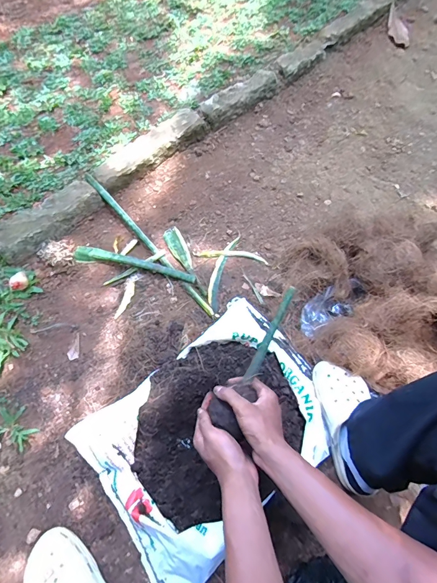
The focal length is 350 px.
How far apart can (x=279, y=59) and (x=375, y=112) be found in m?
0.344

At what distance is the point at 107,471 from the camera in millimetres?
635

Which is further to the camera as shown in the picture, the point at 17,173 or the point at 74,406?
the point at 17,173

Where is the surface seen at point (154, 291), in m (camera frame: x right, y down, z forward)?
(-0.150, 0.001, 0.811)

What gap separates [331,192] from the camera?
937 millimetres

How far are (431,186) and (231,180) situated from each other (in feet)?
1.827

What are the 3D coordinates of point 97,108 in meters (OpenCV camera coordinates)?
(-0.357, -0.541, 1.029)

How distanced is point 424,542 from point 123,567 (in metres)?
0.487

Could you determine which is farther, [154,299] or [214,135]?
[214,135]

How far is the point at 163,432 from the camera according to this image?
0.656m

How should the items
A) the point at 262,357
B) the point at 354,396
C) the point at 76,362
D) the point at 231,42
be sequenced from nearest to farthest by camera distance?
the point at 262,357, the point at 354,396, the point at 76,362, the point at 231,42

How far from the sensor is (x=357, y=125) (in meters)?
1.062

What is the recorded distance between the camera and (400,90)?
1095mm

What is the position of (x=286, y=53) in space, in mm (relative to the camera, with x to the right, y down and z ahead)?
(217, -758, 1110)

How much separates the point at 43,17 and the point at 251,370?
1516 mm

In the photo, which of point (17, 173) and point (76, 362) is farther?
point (17, 173)

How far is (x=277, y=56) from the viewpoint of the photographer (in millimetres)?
1113

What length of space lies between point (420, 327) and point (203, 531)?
53.0cm

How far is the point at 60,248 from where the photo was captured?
2.741ft

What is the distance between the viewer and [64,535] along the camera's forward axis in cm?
57.7

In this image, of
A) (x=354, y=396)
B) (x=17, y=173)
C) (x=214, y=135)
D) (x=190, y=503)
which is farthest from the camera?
(x=214, y=135)

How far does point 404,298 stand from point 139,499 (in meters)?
0.594

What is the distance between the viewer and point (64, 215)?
83.2 cm
